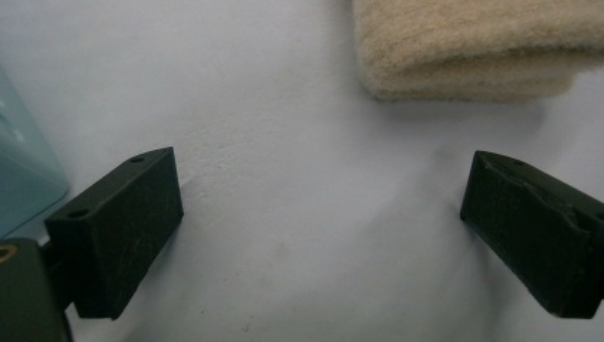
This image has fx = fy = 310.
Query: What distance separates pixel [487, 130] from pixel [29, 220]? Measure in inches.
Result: They're about 6.2 inches apart.
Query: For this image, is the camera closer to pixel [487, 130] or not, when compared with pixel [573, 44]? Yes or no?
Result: No
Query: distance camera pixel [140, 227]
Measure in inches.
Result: Roughly 2.8 inches from the viewpoint.
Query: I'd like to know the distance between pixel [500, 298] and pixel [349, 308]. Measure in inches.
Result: Straight line: 1.8 inches.
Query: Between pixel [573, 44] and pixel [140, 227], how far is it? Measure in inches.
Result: Around 4.6 inches.
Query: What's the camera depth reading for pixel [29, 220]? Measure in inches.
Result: I'd say 3.7 inches.
